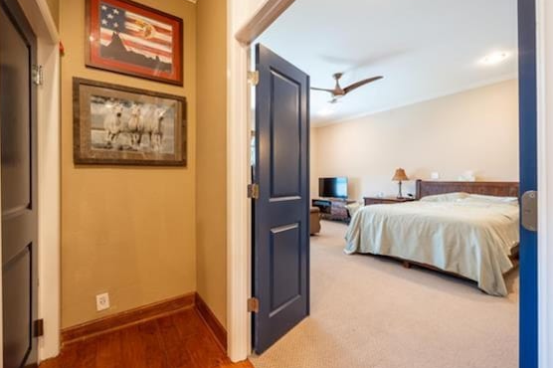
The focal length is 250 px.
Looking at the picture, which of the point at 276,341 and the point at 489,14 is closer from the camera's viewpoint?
the point at 276,341

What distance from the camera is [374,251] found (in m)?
3.50

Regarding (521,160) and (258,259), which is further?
(258,259)

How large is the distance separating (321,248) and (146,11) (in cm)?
372

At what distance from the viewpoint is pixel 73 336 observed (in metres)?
1.55

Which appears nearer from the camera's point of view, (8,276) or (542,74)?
(542,74)

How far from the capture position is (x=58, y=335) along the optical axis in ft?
4.74

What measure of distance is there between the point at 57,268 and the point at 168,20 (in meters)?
1.95

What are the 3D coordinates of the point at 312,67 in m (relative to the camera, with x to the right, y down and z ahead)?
(0.54, -1.79, 3.76)

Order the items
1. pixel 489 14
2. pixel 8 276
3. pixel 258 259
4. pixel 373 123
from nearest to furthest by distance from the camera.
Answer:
pixel 8 276
pixel 258 259
pixel 489 14
pixel 373 123

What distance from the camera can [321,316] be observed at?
2062mm

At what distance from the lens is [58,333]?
4.74ft

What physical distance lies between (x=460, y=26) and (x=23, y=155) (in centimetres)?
398

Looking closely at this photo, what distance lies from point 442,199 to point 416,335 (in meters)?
3.37

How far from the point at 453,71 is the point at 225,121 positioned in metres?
4.15

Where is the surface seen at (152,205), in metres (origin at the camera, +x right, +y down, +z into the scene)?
(-0.97, 0.17, 1.86)

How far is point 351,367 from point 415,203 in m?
3.20

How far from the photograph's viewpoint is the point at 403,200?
5.12 metres

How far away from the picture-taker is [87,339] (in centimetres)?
159

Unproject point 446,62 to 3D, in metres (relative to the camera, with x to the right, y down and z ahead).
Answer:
(2.43, -1.76, 3.65)

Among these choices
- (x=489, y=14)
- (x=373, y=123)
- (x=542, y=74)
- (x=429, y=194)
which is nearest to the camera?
(x=542, y=74)

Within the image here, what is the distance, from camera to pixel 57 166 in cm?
143

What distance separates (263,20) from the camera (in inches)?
52.0
